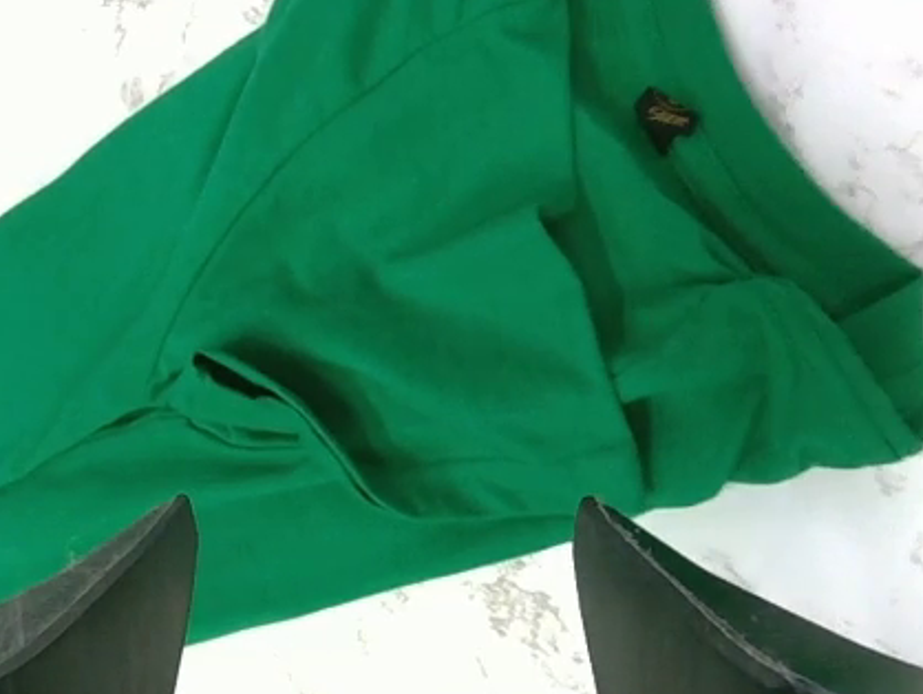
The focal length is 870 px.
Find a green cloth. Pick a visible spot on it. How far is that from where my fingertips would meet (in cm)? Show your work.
Where the fingertips would meet: pixel (382, 523), depth ≈ 14.9 cm
Green cloth: pixel (385, 295), depth ≈ 28.7 cm
Ahead = object depth − fingertip depth = 28.7 − 14.9 = 13.8 cm
Right of the fingertips ≈ -0.1 cm
Down from the fingertips ≈ -5.6 cm
Distance = √(ahead² + right² + down²) = √(13.8² + (-0.1)² + (-5.6)²) = 14.9 cm
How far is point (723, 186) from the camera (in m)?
0.237
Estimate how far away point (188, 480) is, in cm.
33.8
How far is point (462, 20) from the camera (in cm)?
25.6
